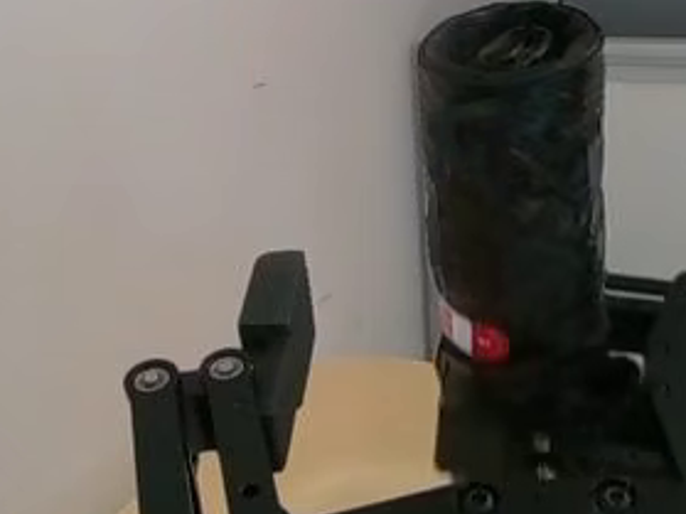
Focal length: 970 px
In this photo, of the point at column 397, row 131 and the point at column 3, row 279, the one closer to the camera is the point at column 3, row 279.
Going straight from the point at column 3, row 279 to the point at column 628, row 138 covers 46 cm.
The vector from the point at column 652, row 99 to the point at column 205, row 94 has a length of 34 cm.
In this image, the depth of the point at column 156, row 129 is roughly 54 cm.
